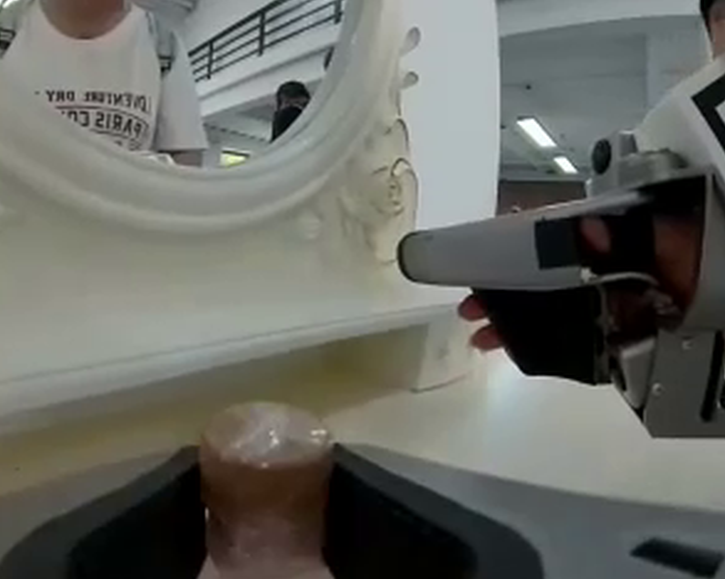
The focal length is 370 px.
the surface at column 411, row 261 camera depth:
18.3 cm
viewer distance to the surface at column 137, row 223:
21.5 cm
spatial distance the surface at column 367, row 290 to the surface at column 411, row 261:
27.0 cm
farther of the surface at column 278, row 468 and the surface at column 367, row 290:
the surface at column 367, row 290
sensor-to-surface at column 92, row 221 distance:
19.2 cm
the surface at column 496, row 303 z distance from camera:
18.8 cm
